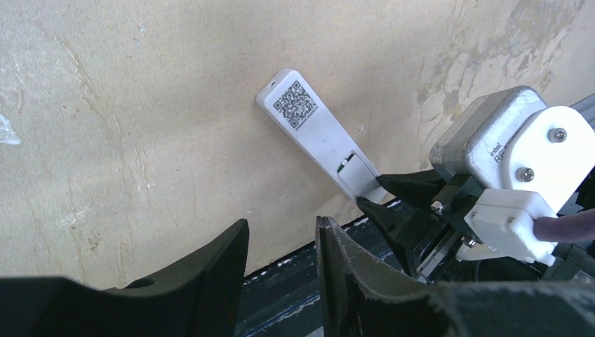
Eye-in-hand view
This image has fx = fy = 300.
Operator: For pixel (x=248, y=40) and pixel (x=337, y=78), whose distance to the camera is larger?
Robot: Pixel (x=337, y=78)
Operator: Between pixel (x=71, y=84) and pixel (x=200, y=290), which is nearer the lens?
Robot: Pixel (x=200, y=290)
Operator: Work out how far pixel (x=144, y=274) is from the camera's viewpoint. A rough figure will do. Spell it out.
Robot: Twenty-three centimetres
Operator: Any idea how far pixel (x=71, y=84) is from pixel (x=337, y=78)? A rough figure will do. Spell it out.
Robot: Nineteen centimetres
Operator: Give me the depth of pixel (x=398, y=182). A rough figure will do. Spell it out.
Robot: Twenty-five centimetres
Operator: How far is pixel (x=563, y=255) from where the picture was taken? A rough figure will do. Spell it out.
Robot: Fifteen centimetres
